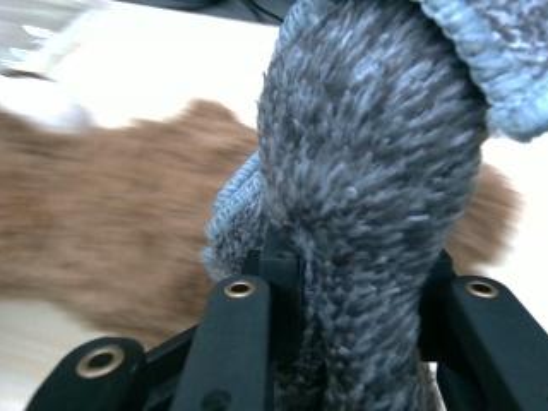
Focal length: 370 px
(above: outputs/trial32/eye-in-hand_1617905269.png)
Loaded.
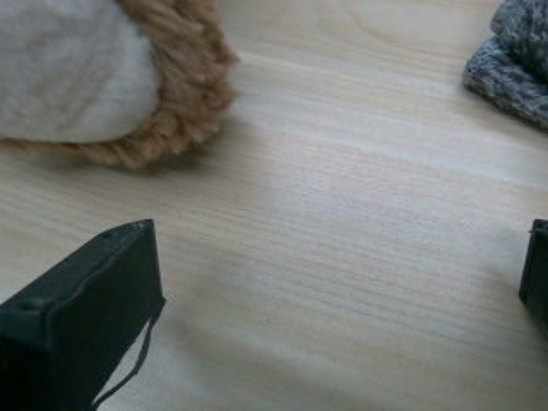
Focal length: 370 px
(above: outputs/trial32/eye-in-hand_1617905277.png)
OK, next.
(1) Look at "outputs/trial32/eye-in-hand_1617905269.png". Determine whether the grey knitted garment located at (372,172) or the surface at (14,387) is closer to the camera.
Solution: The grey knitted garment located at (372,172).
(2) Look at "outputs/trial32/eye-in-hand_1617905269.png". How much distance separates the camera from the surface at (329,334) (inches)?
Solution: 2.9 inches.
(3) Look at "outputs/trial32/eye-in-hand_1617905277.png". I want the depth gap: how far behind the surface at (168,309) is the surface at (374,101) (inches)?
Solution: 0.8 inches.
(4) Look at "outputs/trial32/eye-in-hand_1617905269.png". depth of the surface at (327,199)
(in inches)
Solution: 2.6 inches.
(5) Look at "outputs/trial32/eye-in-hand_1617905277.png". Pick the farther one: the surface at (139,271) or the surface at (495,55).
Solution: The surface at (495,55).
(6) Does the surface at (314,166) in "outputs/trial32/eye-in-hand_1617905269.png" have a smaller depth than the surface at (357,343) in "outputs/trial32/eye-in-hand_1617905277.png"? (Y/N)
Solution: Y.
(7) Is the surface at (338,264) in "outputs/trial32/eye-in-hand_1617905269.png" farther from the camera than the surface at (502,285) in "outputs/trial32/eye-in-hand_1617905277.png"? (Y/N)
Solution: N.
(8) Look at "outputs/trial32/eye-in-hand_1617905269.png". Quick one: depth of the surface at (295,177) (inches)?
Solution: 2.8 inches.
